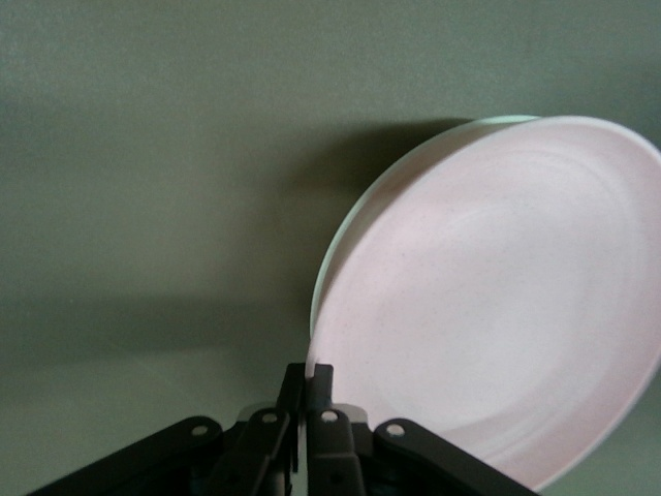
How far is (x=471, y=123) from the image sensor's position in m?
0.19

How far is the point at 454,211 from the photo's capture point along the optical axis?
0.549 feet

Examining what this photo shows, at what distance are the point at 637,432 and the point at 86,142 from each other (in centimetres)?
42.9

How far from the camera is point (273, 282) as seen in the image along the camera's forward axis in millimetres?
207

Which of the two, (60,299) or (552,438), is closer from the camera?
(60,299)

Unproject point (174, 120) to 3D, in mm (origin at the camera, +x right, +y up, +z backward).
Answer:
(-69, 57, -171)

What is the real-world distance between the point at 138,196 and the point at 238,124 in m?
0.06

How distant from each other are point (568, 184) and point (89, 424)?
0.26 meters

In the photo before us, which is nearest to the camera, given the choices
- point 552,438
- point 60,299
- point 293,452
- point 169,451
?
point 169,451

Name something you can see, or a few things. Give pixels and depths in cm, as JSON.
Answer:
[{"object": "pink plate", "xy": [496, 309], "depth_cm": 19.7}]

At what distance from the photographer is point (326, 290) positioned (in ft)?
0.53

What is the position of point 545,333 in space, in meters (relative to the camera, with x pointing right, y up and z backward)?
(0.112, -0.042, -0.209)

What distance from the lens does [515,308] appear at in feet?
0.66

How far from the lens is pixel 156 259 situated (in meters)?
0.19

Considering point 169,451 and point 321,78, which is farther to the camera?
point 321,78

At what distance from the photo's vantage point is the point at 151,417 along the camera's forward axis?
21.5 centimetres

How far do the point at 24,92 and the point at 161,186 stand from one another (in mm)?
60

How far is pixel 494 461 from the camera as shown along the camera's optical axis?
0.709 ft
